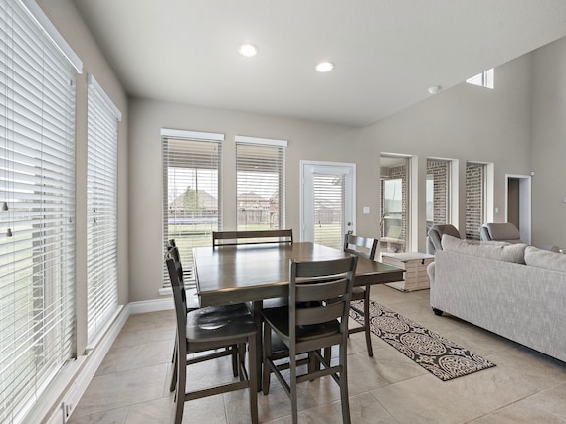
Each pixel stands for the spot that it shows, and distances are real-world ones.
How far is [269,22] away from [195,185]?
7.07 ft

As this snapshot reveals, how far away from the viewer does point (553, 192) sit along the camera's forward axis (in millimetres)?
5909

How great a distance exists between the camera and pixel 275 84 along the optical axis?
111 inches

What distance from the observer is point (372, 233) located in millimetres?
4495

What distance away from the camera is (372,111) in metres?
3.64

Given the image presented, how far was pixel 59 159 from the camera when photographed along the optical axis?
1.54 m

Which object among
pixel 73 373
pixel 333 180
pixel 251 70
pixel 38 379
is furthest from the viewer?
pixel 333 180

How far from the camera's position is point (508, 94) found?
19.4 ft

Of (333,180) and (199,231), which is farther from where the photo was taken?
(333,180)

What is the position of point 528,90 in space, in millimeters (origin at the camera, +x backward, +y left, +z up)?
(-6184, -5701, 2829)

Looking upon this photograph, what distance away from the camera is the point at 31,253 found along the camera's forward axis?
130 centimetres

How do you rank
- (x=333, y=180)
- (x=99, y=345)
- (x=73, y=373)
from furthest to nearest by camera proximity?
(x=333, y=180) > (x=99, y=345) > (x=73, y=373)

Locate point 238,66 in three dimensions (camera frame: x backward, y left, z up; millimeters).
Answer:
(-2429, 433, 1393)

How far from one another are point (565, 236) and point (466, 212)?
2.26 m

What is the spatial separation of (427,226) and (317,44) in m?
4.33

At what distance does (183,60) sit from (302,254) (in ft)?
6.80

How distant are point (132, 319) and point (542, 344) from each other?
397 cm

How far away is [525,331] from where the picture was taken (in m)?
2.28

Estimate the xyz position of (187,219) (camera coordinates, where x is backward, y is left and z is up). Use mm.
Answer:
(-3394, 1288, -105)

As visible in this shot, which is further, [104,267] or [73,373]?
[104,267]

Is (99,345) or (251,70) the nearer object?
(99,345)

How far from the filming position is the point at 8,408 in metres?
1.09

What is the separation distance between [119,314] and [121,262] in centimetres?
55
